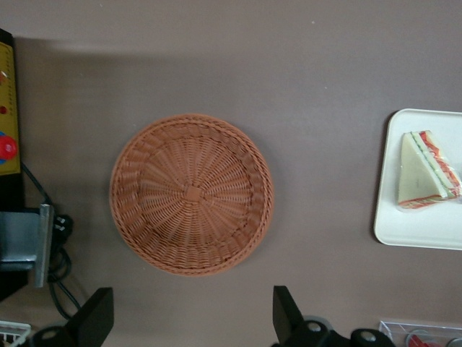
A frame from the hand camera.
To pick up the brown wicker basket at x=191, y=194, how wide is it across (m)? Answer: ~0.292m.
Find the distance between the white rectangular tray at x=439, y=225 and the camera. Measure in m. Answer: ~0.555m.
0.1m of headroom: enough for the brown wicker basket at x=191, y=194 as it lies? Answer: Yes.
